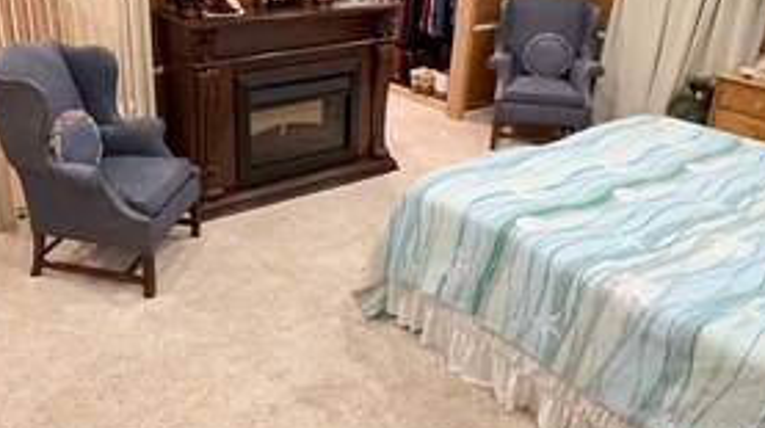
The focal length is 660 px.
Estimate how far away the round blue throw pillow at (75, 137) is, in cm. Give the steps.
Edge pixels: (75, 109), (75, 164)
Actual size ≈ 24.6 cm
Size in pixels = 164 - 109 = 55 px
Distance from the camera = focal length * actual size / size in pixels = 660 * 24.6 / 55 = 295.2 cm
